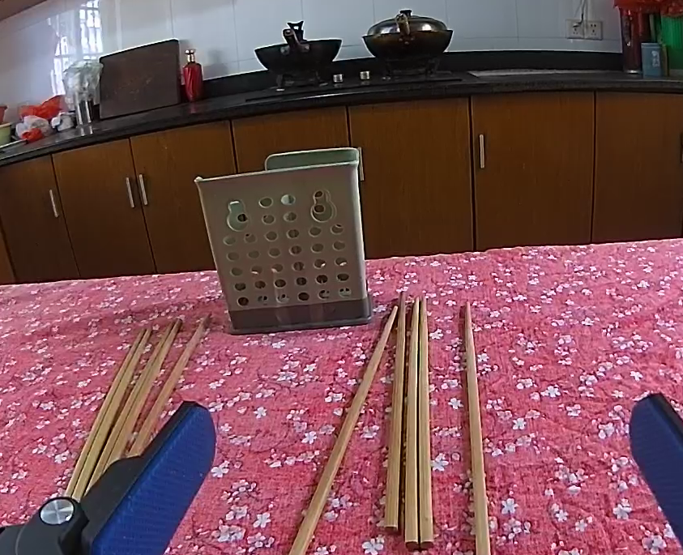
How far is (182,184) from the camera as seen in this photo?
1.61 m

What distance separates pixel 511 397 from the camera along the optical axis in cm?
31.2

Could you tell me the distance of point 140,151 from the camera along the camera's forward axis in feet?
5.16

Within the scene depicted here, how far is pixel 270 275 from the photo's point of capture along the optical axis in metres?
0.42

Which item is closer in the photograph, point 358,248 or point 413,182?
point 358,248

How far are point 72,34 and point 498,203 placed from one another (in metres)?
2.11

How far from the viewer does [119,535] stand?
2.88 inches

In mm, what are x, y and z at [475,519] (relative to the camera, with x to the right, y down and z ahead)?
(64, 124, 227)

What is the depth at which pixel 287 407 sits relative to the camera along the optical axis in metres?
0.34

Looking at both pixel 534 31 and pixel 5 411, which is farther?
pixel 534 31

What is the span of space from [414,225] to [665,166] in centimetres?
90.4

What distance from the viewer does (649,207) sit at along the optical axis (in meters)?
1.49

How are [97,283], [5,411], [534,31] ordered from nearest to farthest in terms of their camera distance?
[5,411] → [97,283] → [534,31]

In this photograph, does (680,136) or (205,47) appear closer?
(680,136)

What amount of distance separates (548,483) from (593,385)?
97 millimetres

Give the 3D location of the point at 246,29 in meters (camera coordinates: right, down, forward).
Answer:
(-0.433, -1.031, 1.908)

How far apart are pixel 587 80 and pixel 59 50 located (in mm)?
2344

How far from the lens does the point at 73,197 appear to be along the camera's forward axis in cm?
166.7

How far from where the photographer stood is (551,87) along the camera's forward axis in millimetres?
1367

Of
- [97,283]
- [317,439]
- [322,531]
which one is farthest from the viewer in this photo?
[97,283]

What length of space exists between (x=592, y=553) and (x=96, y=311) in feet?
1.68

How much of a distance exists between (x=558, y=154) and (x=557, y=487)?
1439mm

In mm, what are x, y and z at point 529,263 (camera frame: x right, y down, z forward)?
(198, -14, 502)
